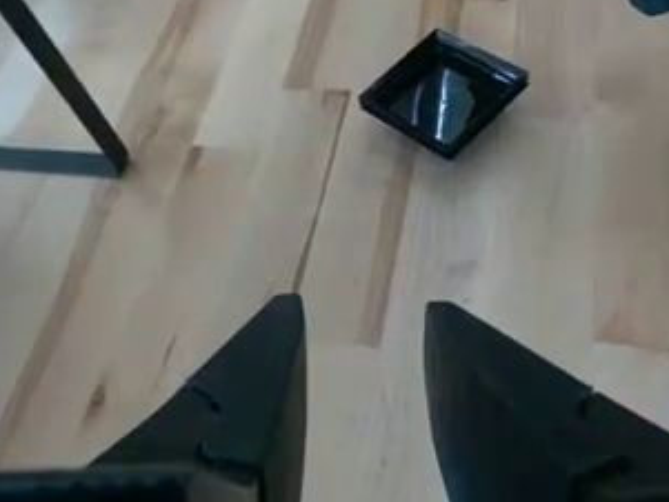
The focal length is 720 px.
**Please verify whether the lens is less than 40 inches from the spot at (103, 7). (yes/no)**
Yes

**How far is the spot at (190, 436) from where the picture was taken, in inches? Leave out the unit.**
2.6

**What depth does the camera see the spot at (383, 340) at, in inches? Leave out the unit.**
12.7

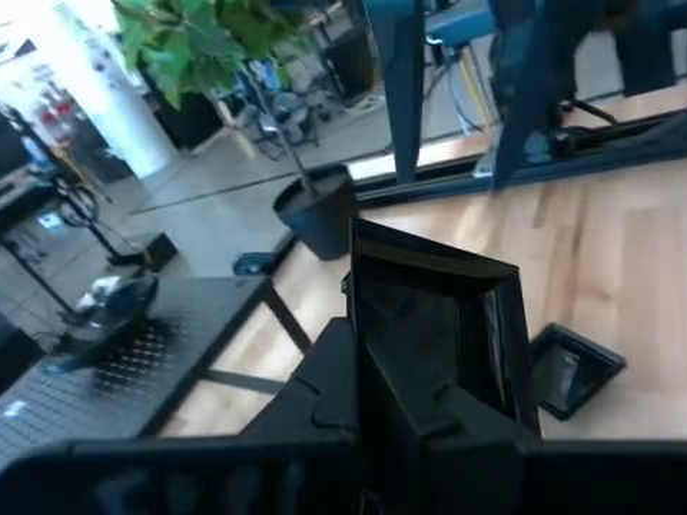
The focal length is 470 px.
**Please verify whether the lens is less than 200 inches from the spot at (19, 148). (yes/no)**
Yes

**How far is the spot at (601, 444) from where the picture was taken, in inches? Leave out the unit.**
1.5

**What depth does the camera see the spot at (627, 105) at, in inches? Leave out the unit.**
24.8

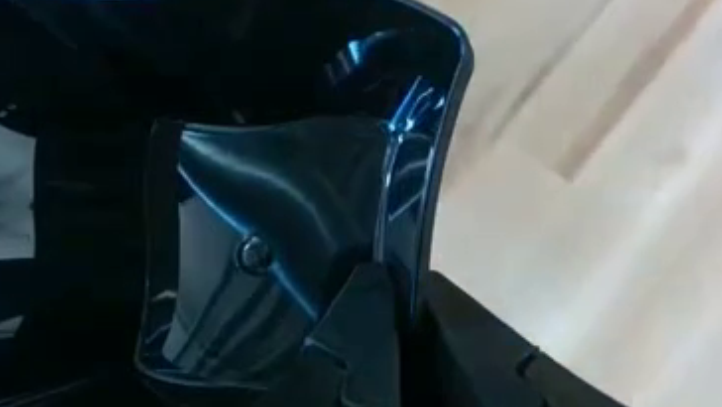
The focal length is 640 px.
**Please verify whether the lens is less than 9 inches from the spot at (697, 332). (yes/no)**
No

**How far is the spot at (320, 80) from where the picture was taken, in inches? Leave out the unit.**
4.8

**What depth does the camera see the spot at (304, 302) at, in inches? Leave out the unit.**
5.1

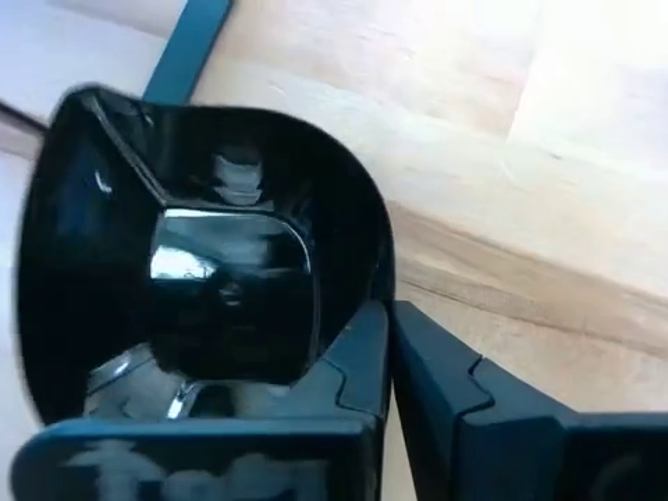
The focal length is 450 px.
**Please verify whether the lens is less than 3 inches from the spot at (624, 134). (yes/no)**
No

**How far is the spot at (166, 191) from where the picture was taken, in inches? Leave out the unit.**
4.9

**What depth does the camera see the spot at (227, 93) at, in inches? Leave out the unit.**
5.8

